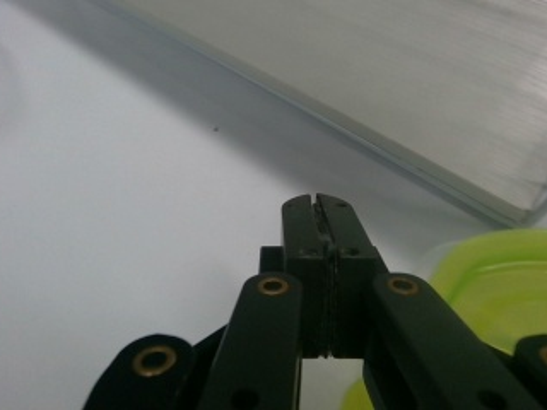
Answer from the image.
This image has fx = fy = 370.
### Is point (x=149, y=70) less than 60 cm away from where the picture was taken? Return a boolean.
True

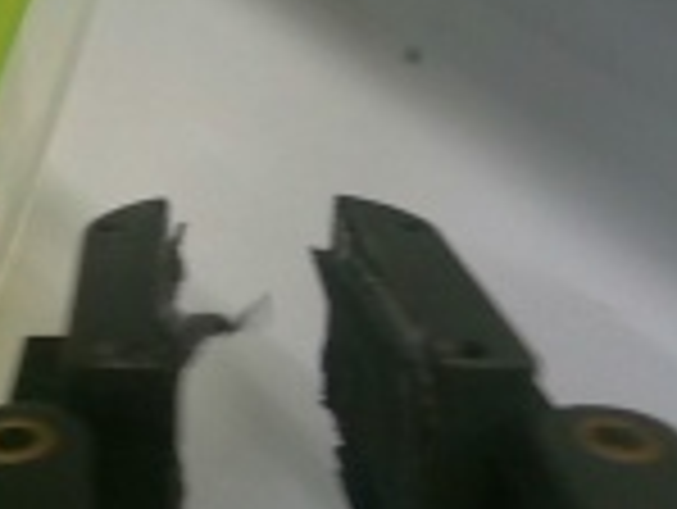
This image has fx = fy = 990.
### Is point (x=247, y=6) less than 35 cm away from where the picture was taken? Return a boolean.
True

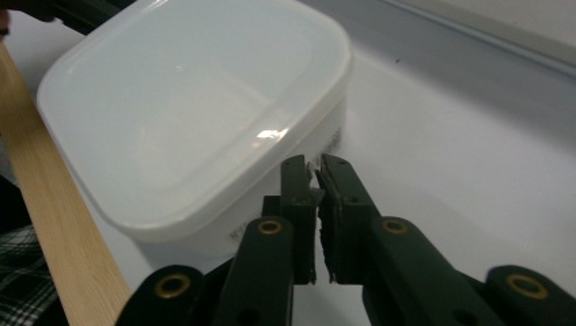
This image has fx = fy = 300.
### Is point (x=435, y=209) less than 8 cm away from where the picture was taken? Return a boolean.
False

